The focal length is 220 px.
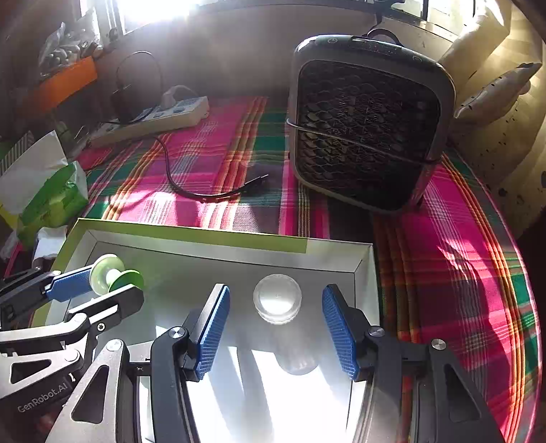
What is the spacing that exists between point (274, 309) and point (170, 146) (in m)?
0.258

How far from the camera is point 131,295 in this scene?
0.354ft

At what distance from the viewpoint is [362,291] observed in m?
0.119

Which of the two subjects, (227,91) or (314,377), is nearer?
(314,377)

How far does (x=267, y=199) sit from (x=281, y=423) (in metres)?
0.169

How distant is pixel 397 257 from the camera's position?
15.0 cm

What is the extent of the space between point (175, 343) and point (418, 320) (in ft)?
0.483

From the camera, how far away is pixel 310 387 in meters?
0.098

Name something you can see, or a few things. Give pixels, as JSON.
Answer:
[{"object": "small clear round jar", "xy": [277, 297]}]

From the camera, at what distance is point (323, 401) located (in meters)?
0.091

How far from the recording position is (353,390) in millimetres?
92

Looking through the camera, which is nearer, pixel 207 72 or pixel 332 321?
pixel 332 321

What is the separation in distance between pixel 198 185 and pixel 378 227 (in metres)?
0.172

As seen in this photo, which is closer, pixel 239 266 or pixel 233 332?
pixel 233 332

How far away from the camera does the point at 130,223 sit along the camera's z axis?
139 mm

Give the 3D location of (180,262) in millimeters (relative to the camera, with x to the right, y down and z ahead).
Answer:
(-69, 30, 154)

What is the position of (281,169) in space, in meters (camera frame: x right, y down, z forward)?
(0.008, -0.052, 0.219)

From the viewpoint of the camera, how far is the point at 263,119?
30.2 centimetres
